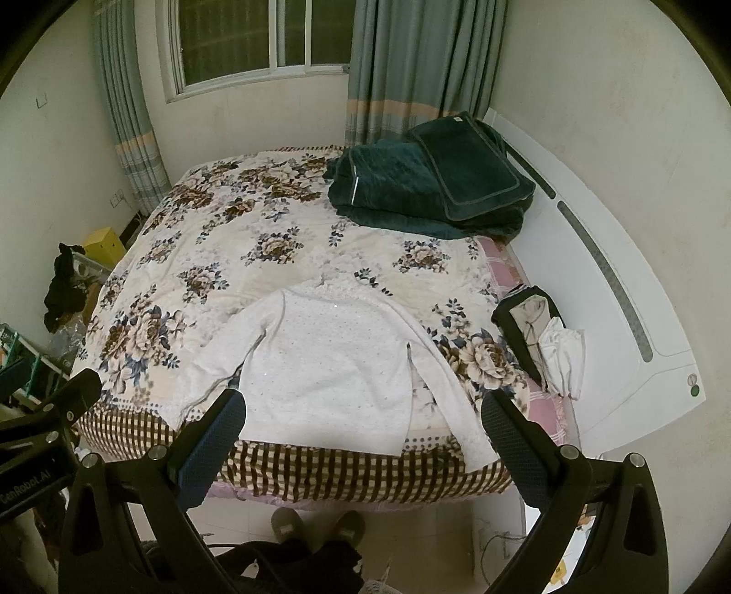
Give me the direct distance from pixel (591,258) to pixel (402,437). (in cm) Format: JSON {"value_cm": 79.3}
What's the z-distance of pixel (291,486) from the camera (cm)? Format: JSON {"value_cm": 55.2}
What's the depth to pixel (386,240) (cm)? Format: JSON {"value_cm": 101.2}
